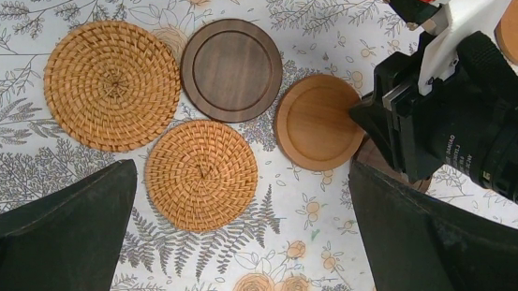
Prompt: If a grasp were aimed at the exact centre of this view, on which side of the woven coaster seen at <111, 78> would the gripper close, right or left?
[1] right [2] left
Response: 1

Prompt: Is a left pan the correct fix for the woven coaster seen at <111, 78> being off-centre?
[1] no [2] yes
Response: 2

